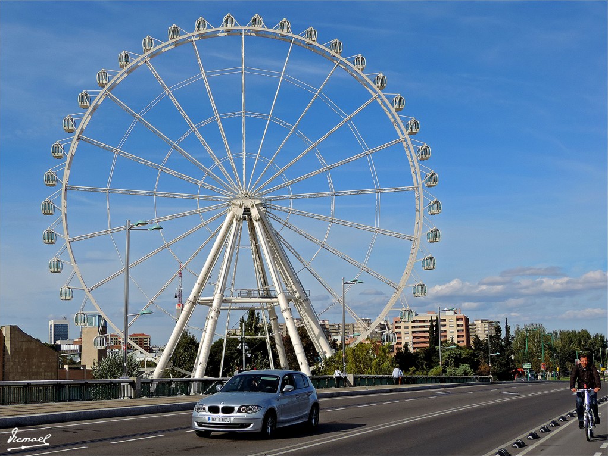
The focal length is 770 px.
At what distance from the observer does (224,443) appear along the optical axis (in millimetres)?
15601

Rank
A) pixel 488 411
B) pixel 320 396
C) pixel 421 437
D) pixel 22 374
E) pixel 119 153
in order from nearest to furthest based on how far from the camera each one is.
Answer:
1. pixel 421 437
2. pixel 488 411
3. pixel 320 396
4. pixel 119 153
5. pixel 22 374

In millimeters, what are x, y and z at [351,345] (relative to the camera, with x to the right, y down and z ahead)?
(3494, 8735, 57158)

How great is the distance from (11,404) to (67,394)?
8.39 ft

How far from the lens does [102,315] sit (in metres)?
47.5

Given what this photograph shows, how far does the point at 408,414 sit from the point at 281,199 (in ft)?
86.2

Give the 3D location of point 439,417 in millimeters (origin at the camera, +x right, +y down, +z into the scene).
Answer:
(4080, 5699, 23127)

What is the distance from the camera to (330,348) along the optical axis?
54.9 m

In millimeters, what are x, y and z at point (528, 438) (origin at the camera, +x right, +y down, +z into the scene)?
(4895, 4590, 16783)

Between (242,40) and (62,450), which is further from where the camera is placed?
(242,40)

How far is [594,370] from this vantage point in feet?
55.1

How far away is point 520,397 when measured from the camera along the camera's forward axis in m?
37.6

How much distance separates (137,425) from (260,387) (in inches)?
183

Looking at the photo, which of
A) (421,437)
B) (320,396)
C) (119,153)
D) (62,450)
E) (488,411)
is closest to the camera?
(62,450)

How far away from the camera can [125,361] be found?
107 ft

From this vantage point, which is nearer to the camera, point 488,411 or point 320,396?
point 488,411

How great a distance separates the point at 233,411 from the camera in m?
15.6

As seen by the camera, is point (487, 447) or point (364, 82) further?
point (364, 82)

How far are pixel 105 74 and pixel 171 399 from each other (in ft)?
85.8

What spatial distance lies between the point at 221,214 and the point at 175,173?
400cm

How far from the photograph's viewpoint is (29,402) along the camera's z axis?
2462 cm

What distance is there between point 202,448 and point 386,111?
39.6m

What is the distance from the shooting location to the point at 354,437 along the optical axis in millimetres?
16875
